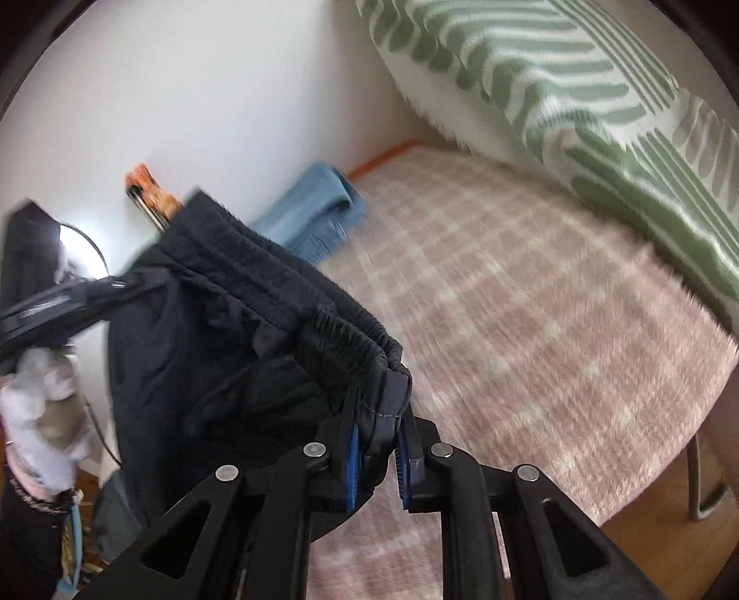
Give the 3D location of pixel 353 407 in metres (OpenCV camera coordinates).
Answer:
(-0.008, 0.031, 0.097)

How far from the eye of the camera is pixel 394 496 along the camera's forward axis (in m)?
0.153

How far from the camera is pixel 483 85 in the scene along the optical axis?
0.813 ft

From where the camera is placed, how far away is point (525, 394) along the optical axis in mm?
154

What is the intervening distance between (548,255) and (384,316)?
0.490 feet

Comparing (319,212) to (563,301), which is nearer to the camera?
(563,301)

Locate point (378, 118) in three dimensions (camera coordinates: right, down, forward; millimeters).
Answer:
(8, -394, 464)

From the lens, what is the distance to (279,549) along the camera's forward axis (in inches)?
1.64

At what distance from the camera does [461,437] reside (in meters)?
0.158

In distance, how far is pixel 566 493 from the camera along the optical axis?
107 mm

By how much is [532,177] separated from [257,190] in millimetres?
488

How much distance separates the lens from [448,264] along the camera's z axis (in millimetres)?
244

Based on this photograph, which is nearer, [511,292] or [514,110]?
[511,292]

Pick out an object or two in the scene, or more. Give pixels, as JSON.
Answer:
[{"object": "pants", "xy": [240, 333]}]

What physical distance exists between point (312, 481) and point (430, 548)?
0.115 m

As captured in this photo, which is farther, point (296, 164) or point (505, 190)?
point (296, 164)

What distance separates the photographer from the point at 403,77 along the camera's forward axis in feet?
1.127

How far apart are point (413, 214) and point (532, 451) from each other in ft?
0.880
